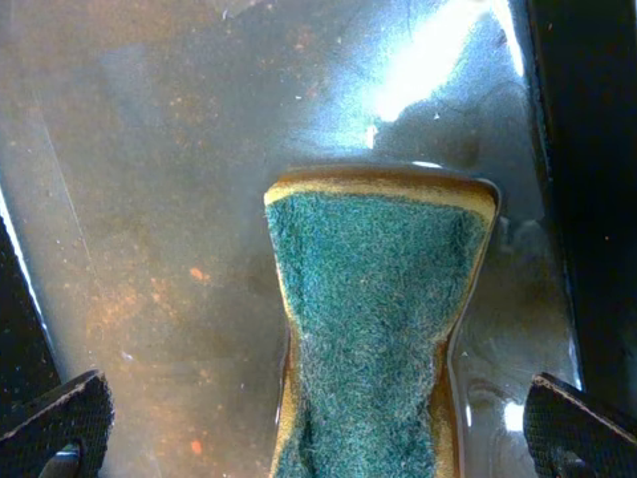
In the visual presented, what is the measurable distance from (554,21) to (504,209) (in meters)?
0.04

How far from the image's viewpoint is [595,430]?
7.2 centimetres

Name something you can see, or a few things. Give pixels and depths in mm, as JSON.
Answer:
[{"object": "green sponge", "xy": [373, 292], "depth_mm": 102}]

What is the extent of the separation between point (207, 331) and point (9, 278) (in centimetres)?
7.5

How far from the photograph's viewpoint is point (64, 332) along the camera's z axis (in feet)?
0.52

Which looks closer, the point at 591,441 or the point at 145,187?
the point at 591,441

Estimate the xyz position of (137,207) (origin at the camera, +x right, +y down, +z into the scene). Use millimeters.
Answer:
(-59, -10, 139)

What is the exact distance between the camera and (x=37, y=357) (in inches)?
6.16

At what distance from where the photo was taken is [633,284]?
0.09 meters

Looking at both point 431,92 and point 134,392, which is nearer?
point 431,92

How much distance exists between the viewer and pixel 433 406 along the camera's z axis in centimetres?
10.7

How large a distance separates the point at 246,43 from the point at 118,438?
150mm

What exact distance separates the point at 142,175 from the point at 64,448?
83 millimetres

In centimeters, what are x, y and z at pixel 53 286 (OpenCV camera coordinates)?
(-9.6, 1.7, 15.4)

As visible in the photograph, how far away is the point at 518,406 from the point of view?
12.6cm

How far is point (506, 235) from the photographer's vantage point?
116 millimetres

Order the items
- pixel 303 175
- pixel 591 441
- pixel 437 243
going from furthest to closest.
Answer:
pixel 303 175 > pixel 437 243 > pixel 591 441

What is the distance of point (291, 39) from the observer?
0.385ft
